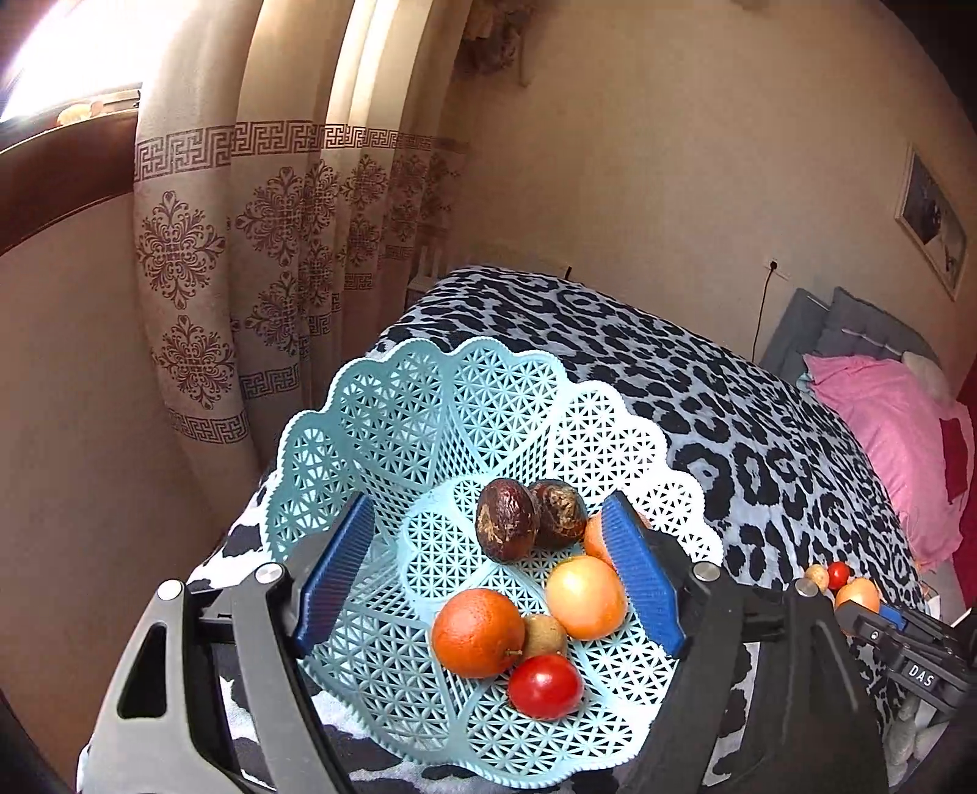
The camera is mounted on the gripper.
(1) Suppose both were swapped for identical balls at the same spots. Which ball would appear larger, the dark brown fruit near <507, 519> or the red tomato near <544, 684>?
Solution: The red tomato.
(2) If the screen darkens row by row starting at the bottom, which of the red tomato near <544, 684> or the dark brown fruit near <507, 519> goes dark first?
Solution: The red tomato.
